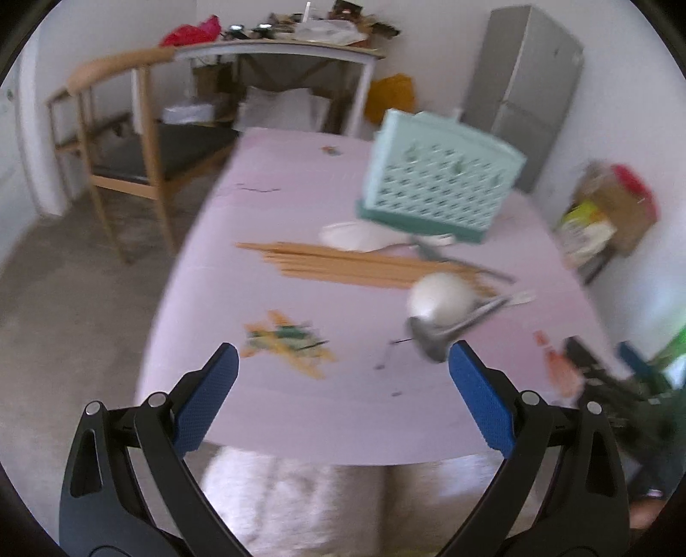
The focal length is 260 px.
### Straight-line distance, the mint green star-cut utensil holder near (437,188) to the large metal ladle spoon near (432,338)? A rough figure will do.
around 0.17 meters

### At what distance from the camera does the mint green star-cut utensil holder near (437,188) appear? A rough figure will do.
around 0.28 meters

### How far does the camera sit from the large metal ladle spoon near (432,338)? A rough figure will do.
around 0.20 meters

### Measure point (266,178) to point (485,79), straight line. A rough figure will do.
around 2.01 meters

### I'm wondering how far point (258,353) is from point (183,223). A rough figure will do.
around 1.01 meters

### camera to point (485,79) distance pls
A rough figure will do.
around 1.34 meters

